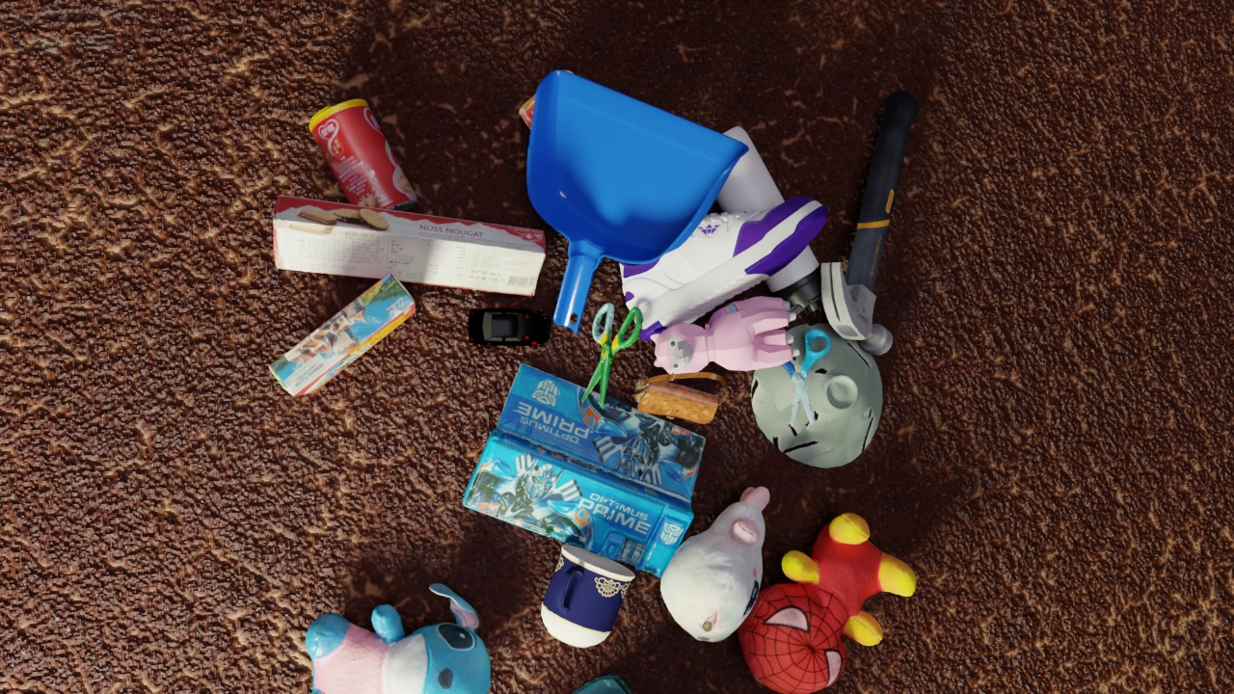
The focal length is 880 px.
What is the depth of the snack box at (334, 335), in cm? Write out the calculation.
Edges: (281, 386), (406, 289)
Physical size ~ 16.1 cm
Size in the image = sqrt((406 - 281)**2 + (386 - 289)**2) = 158 px
Depth = focal length * physical size / size in the image = 880 * 16.1 / 158 = 89.7 cm
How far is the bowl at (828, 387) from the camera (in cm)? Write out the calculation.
Edges: (818, 323), (818, 468)
Physical size ~ 17.0 cm
Size in the image = 468 - 323 = 145 px
Depth = focal length * physical size / size in the image = 880 * 17.0 / 145 = 103.2 cm
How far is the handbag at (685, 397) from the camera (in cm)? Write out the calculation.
Edges: (634, 394), (727, 394)
Physical size ~ 9.9 cm
Size in the image = 727 - 634 = 93 px
Depth = focal length * physical size / size in the image = 880 * 9.9 / 93 = 93.7 cm
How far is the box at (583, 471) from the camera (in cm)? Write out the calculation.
Edges: (488, 436), (692, 517)
Physical size ~ 24.4 cm
Size in the image = sqrt((692 - 488)**2 + (517 - 436)**2) = 219 px
Depth = focal length * physical size / size in the image = 880 * 24.4 / 219 = 98.0 cm
